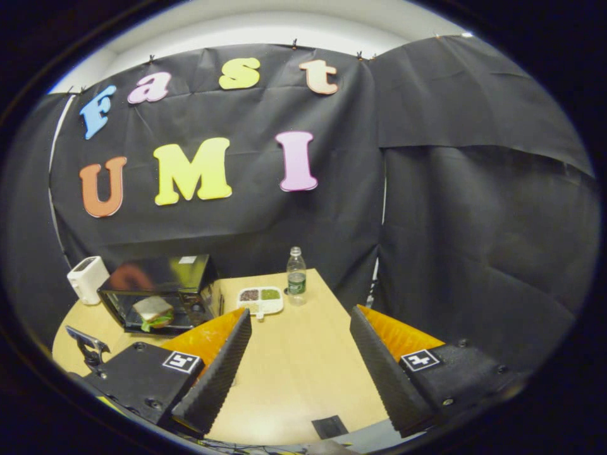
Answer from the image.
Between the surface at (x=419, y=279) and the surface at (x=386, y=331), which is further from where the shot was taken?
surface at (x=419, y=279)

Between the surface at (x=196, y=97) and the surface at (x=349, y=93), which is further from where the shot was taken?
surface at (x=349, y=93)

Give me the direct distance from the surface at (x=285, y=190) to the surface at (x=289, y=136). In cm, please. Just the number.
27.2

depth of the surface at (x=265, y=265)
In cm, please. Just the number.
91.9

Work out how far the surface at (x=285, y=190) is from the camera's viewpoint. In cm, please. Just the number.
86.1

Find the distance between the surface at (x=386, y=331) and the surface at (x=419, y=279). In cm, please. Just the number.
78.0

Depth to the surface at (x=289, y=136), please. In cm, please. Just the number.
80.2

